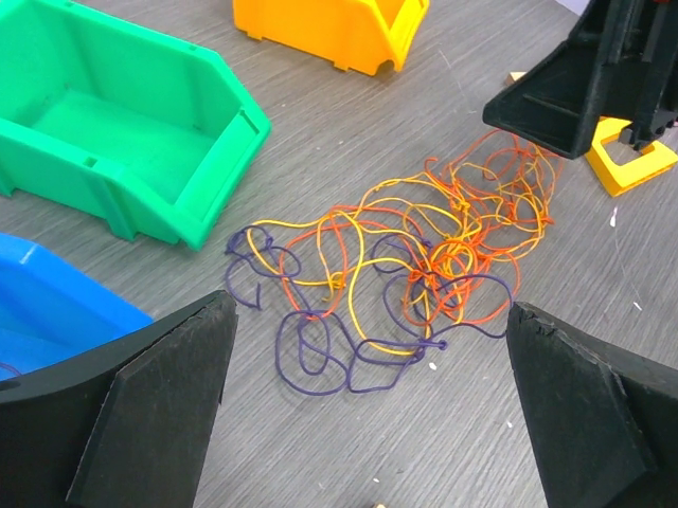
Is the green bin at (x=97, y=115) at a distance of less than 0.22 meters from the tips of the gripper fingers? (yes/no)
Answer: no
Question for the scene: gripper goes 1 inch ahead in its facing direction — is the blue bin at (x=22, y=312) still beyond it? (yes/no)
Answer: yes
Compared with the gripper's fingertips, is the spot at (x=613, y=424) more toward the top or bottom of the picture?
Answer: bottom
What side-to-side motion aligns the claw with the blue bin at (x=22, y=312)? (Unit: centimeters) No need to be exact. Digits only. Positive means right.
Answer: -18
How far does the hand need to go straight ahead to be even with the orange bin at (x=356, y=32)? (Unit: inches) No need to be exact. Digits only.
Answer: 13
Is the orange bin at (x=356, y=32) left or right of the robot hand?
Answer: left
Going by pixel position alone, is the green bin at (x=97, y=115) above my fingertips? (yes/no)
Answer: yes
